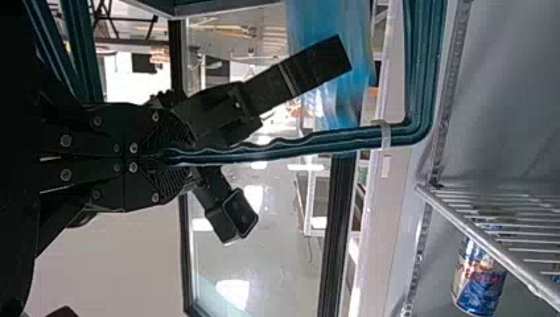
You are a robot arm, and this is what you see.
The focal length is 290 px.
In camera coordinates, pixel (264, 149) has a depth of 15.3 cm.
